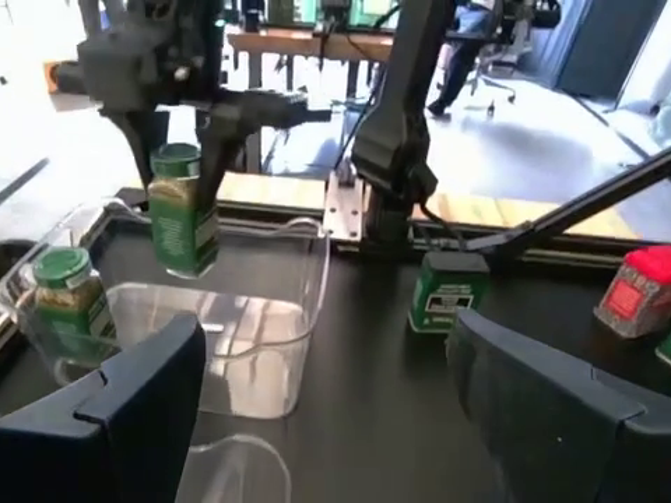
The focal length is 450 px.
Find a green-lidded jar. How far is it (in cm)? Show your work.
Pixel: (185, 218)
Opposite edges: (174, 144), (191, 277)
Size in pixels = √((191 - 174)² + (277 - 144)²) = 134 px
True size ≈ 10.7 cm
Depth = focal length × true size / size in pixels = 450 × 10.7 / 134 = 35.9 cm
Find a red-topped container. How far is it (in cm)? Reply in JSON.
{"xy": [660, 273], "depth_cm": 43.0}
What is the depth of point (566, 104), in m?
3.586
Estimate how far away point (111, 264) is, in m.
0.543
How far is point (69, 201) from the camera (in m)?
2.238
